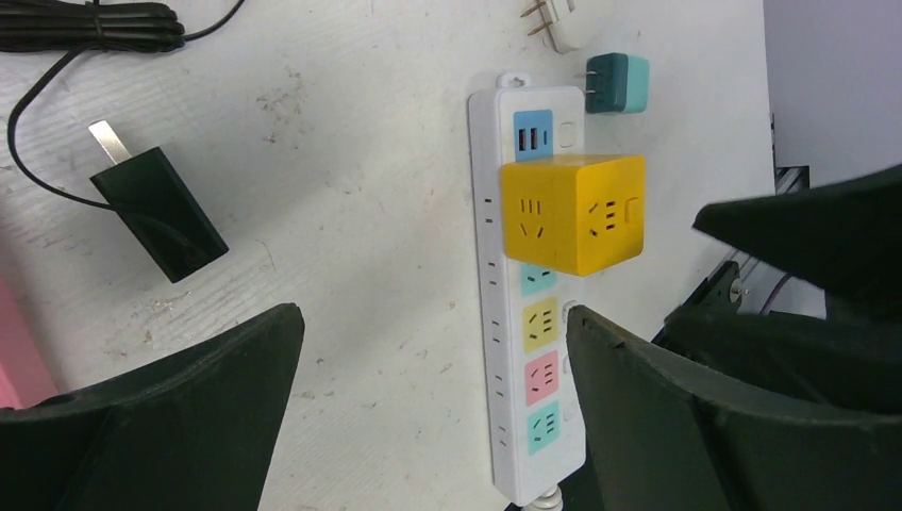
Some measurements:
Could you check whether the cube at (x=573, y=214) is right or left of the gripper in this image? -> Right.
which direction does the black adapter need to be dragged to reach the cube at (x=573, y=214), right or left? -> Right.
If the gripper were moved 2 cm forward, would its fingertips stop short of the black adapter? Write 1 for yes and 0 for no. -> 1
